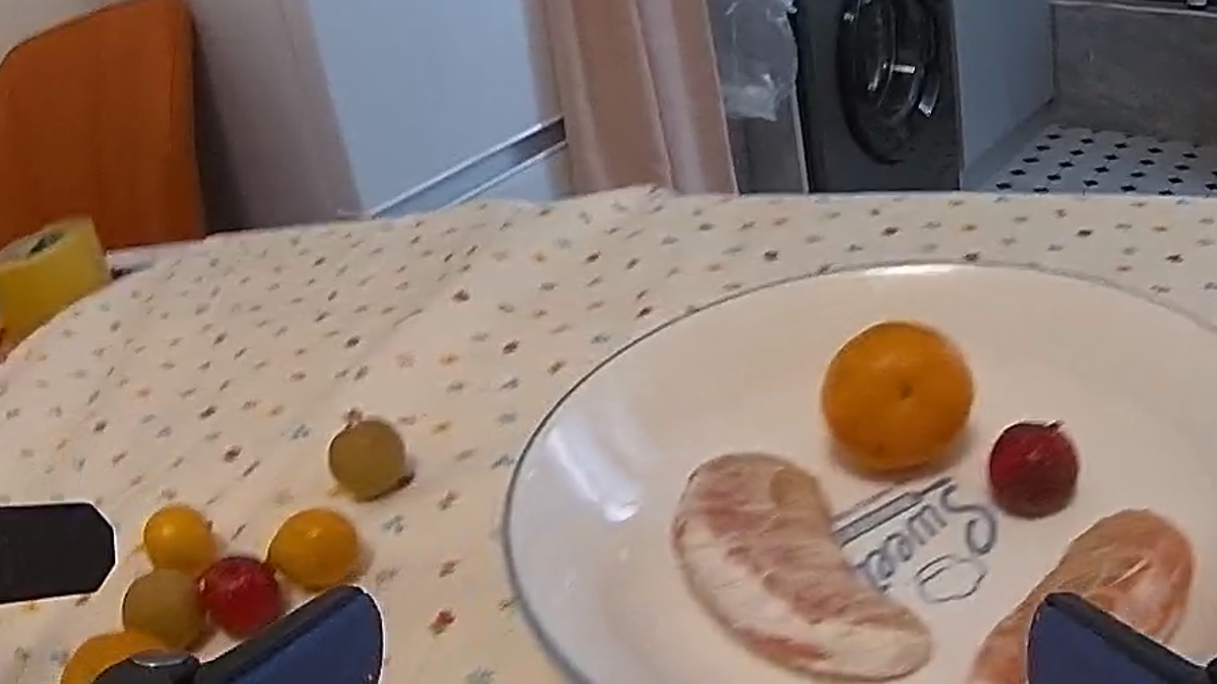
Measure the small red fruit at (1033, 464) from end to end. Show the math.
Physical size ≈ 2.6 cm
Endpoints: (1033, 421), (1033, 519)
Size in the image = 519 − 421 = 98 px
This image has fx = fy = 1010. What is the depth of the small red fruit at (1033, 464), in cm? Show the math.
Distance from the camera = focal length × physical size ÷ size in the image = 1010 × 2.6 ÷ 98 = 26.8 cm
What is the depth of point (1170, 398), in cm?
26.5
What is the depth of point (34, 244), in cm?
53.4
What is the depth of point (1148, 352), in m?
0.277
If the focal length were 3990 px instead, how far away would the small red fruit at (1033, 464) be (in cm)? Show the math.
Distance from the camera = focal length × physical size ÷ size in the image = 3990 × 2.6 ÷ 98 = 105.9 cm
